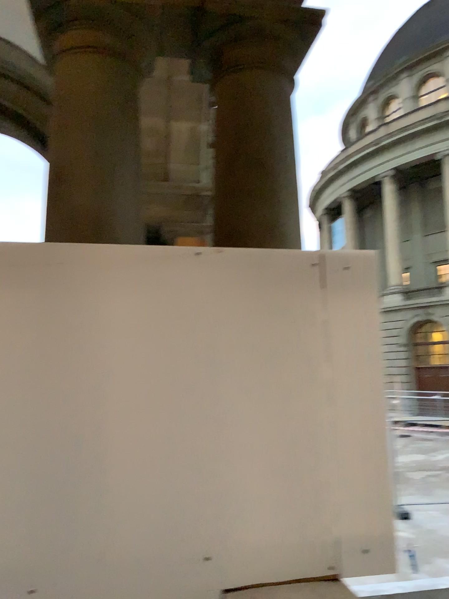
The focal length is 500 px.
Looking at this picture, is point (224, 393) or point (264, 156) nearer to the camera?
point (224, 393)

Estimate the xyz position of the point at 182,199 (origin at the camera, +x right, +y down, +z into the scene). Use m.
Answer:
(-0.41, -0.94, 4.95)

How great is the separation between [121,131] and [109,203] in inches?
12.1

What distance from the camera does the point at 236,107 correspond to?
202 centimetres

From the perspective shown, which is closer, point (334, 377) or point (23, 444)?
point (23, 444)

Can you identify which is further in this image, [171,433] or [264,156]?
[264,156]

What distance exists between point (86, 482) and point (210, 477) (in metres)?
0.38

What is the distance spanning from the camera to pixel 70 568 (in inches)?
58.2

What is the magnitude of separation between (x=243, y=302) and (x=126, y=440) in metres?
0.59

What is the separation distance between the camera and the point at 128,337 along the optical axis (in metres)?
1.62

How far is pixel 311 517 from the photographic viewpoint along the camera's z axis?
1.62 metres

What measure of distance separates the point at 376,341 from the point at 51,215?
126cm

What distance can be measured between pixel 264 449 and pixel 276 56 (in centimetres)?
154

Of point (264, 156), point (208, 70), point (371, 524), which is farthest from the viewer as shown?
point (208, 70)

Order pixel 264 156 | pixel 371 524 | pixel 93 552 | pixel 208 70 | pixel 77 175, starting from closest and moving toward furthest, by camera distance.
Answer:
pixel 93 552
pixel 371 524
pixel 77 175
pixel 264 156
pixel 208 70

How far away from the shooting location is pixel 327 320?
1.74 m

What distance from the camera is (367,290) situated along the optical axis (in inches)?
69.9

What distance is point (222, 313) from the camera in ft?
5.53

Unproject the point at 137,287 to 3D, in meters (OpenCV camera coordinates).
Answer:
(-0.28, -0.02, 1.65)

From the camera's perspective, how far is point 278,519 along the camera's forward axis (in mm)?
1606

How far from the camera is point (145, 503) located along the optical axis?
154 centimetres

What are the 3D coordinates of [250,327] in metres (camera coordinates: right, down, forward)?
(0.09, 0.12, 1.69)

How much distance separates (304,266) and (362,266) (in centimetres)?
22
